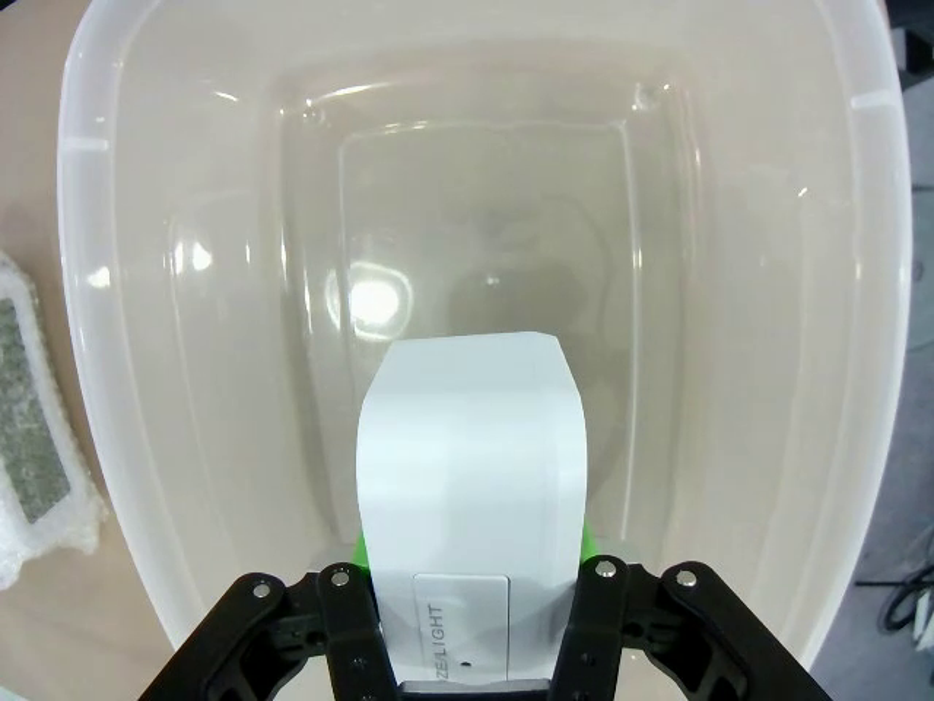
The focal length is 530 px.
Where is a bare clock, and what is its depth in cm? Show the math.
Pixel: (470, 440)
Opposite edges: (359, 511), (584, 511)
Apparent size = 584 - 359 = 225 px
Actual size ~ 4.2 cm
Depth = focal length * actual size / apparent size = 530 * 4.2 / 225 = 9.9 cm
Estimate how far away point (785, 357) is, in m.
0.152
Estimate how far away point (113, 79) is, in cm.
9.9
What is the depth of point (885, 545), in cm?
124.5
